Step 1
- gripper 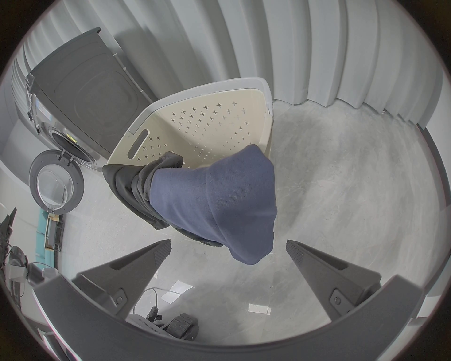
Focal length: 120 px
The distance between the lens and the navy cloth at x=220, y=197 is 10 cm.
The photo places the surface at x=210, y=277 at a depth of 37 cm.
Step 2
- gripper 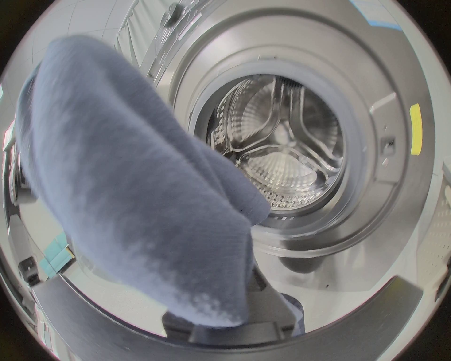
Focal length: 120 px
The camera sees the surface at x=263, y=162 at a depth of 51 cm.
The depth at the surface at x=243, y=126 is 48 cm.
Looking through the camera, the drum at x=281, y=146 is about 43 cm away.
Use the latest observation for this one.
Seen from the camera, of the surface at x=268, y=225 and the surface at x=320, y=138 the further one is the surface at x=320, y=138.
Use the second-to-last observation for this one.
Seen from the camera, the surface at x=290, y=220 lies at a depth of 39 cm.
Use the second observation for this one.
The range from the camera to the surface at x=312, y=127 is 33 cm.
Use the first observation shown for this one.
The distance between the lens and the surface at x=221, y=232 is 12 cm.
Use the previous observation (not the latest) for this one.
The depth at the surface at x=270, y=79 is 54 cm.
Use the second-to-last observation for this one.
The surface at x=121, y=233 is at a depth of 58 cm.
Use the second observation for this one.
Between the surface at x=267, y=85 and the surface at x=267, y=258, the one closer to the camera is the surface at x=267, y=258.
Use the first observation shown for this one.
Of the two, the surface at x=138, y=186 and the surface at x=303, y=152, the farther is the surface at x=303, y=152.
